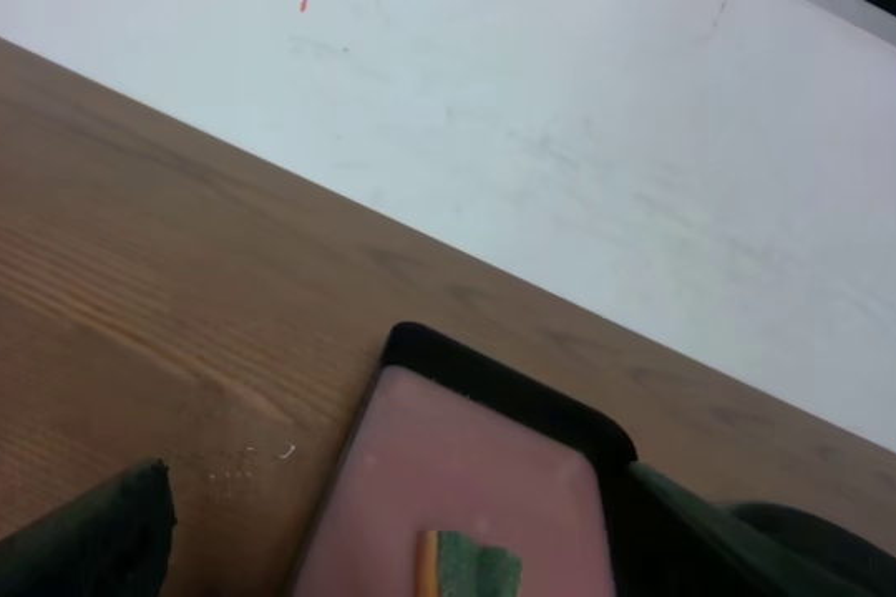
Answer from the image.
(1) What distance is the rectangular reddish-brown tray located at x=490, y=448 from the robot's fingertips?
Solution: 283 millimetres
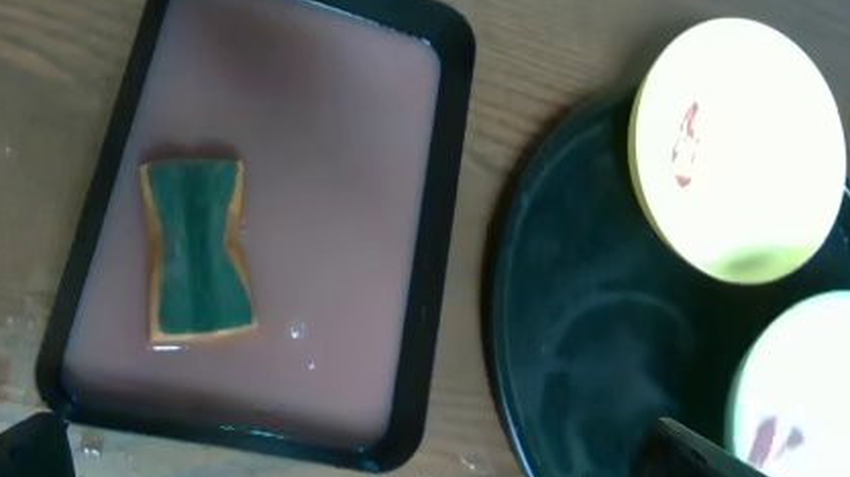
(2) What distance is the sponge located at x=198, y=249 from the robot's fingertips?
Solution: 248 millimetres
